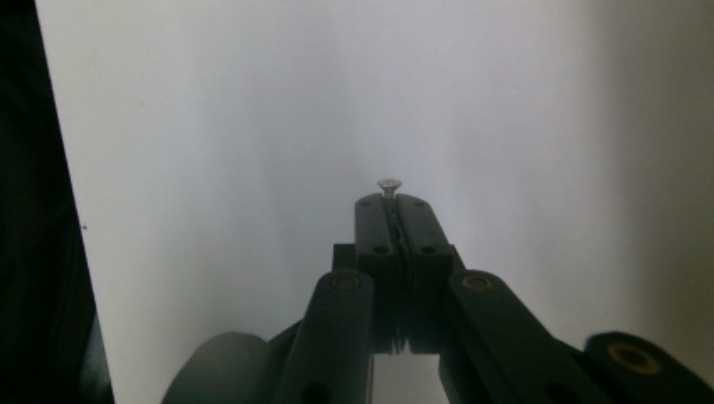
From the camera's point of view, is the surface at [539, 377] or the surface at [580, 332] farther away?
The surface at [580, 332] is further away.
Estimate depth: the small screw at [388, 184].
15.3 cm, roughly.
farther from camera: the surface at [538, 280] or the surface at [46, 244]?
The surface at [46, 244], it's more distant.
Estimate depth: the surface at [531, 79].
I'd estimate 14.9 cm.
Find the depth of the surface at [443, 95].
About 15.3 cm from the camera.
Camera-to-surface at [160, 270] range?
The camera is 17.5 cm from the surface at [160, 270].
